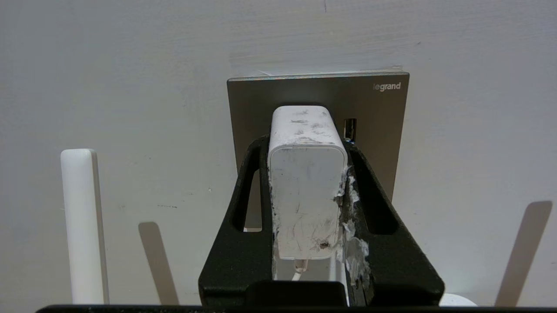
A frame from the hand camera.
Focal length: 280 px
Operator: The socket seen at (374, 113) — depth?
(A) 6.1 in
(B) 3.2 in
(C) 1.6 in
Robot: (A)
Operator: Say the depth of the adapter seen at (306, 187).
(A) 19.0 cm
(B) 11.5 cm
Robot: (B)
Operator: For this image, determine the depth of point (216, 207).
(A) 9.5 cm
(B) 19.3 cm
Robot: (B)
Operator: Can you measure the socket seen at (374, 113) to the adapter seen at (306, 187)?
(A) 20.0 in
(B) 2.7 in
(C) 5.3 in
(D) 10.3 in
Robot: (B)
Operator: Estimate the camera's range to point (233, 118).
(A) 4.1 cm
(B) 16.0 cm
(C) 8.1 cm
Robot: (B)
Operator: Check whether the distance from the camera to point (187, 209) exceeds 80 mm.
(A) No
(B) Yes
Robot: (B)
